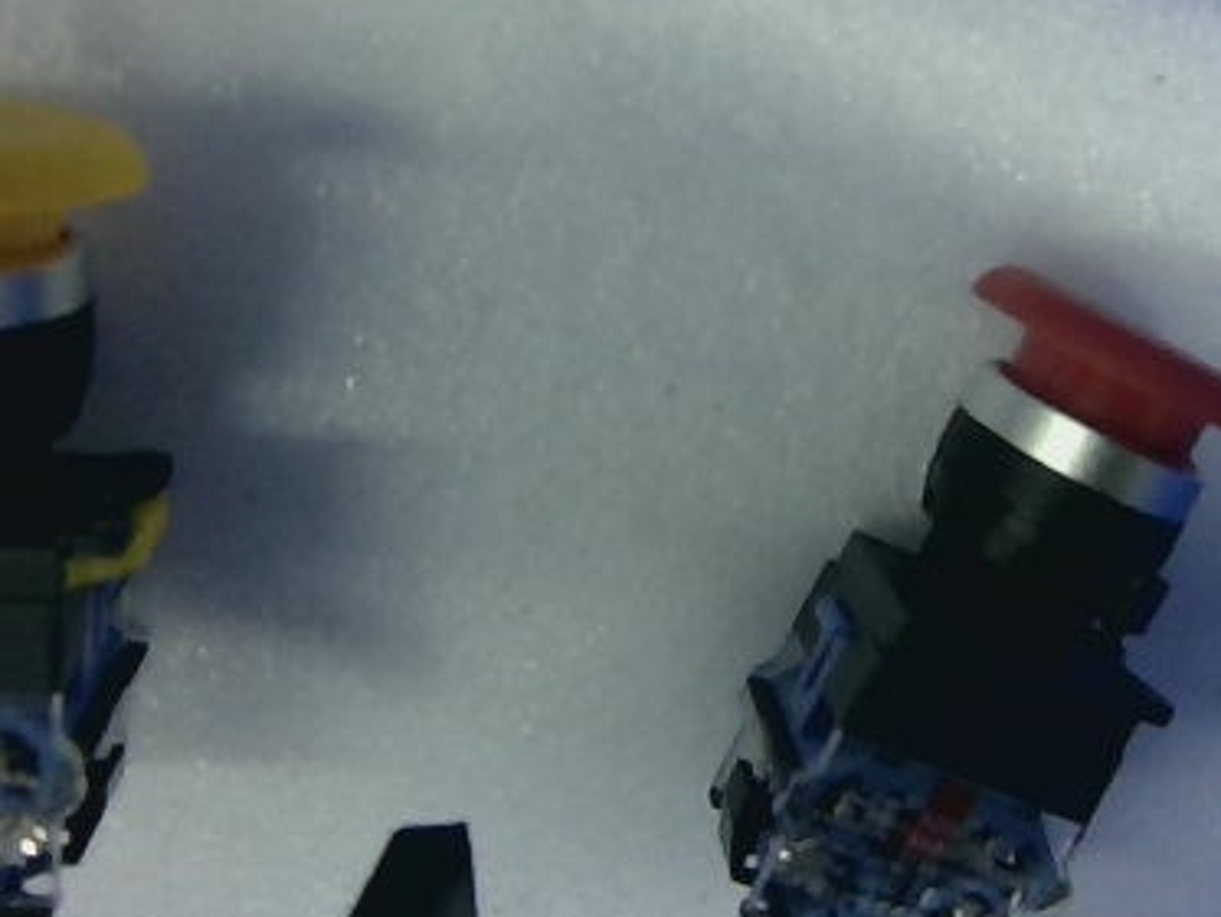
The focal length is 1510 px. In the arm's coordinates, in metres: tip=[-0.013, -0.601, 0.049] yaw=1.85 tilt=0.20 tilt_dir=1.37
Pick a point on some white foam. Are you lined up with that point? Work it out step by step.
White foam: at (594, 139)
Where the gripper would land: (886, 805)
Error right in the image: about -0.029 m
Error up in the image: about 0.074 m
Image right, in the arm's axes = (cos(yaw), sin(yaw)) = (cos(1.85), sin(1.85)) = (-0.276, 0.961)
Image up, in the arm's axes = (-sin(yaw), cos(yaw)) = (-0.961, -0.276)
Move = error right * image right + error up * image up = -0.029 * (-0.276, 0.961) + 0.074 * (-0.961, -0.276) = (-0.063, -0.048) m
New position = tip + move = (-0.013, -0.601) + (-0.063, -0.048) = (-0.076, -0.649) m
Length of the move = sqrt((-0.063)^2 + (-0.048)^2) = 0.079 m
Lined up (within 0.02 m)? 0.079 >= 0.02, so no
